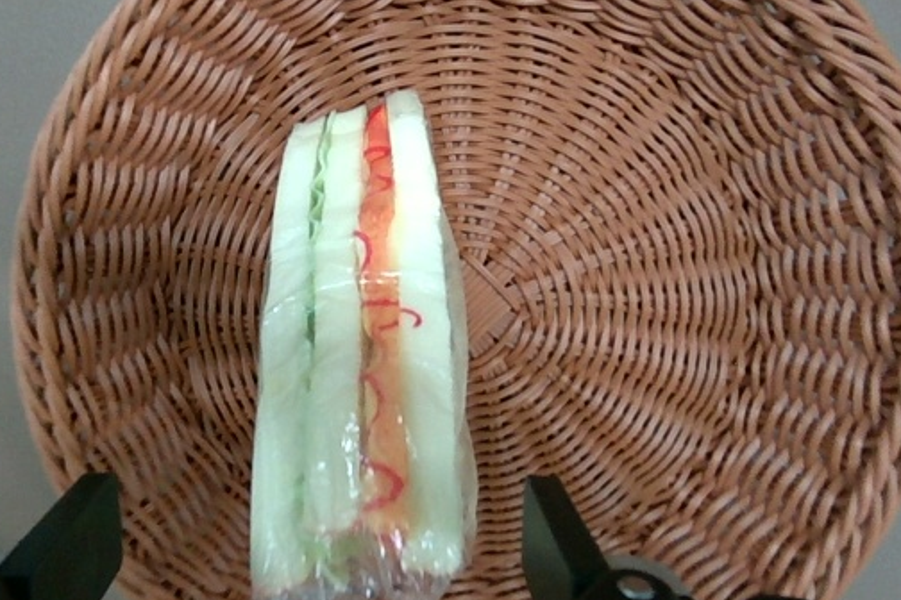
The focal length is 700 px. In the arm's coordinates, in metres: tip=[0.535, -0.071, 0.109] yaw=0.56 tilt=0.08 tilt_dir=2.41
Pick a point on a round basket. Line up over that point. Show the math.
Round basket: at (689, 170)
Going straight down, the gripper lands at: (327, 486)
Offset right in the picture ≈ 0.122 m
Offset up in the picture ≈ 0.078 m
Picture right, in the arm's axes = (cos(yaw), sin(yaw)) = (cos(0.56), sin(0.56)) = (0.847, 0.531)
Picture up, in the arm's axes = (-sin(yaw), cos(yaw)) = (-0.531, 0.847)
Move = offset right × picture right + offset up × picture up = 0.122 × (0.847, 0.531) + 0.078 × (-0.531, 0.847) = (0.062, 0.131) m
New position = tip + move = (0.535, -0.071) + (0.062, 0.131) = (0.597, 0.060) m
Distance to move = √(0.062² + 0.131²) = 0.145 m
Already lined up (within 0.02 m)? 0.145 ≥ 0.02, so no
